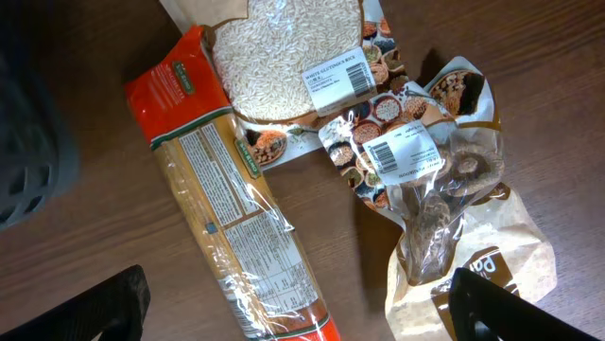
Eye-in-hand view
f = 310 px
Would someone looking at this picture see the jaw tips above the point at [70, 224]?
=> No.
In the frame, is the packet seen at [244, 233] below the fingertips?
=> No.
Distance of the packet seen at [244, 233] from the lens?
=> Around 0.235 m.
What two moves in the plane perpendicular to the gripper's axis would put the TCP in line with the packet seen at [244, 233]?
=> It's 0.043 m left and 0.071 m down.
